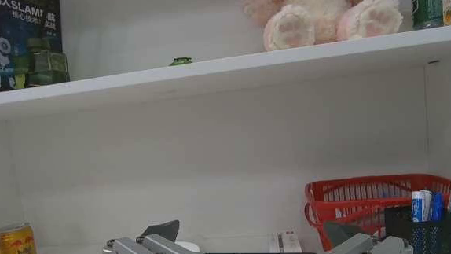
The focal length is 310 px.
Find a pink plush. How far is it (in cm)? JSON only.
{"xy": [303, 9], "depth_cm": 41.7}
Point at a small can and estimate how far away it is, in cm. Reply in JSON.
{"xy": [17, 245], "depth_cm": 63.0}
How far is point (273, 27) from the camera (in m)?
0.429
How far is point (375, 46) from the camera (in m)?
0.393
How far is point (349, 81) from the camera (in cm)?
62.5
